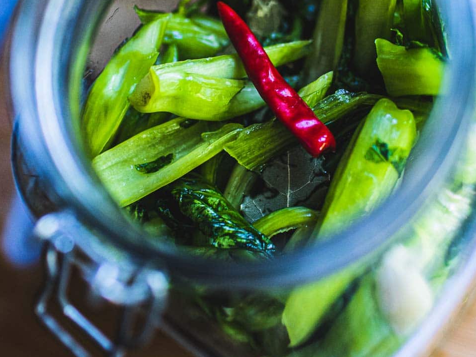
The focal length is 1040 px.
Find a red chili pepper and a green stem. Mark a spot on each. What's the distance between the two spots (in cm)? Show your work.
Red chili pepper: pixel (276, 86), depth ≈ 26.8 cm
Green stem: pixel (158, 157), depth ≈ 27.1 cm
Difference in the image plane ≈ 3.6 cm
Depth difference = 27.1 - 26.8 = 0.3 cm
Total distance = √(difference in the image plane² + depth difference²) = √(3.6² + 0.3²) = 3.6 cm
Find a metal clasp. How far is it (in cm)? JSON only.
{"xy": [101, 287], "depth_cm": 24.8}
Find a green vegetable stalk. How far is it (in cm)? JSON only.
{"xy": [352, 203], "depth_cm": 25.4}
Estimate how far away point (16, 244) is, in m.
0.354
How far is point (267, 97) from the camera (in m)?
0.267
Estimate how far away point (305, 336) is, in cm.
26.5
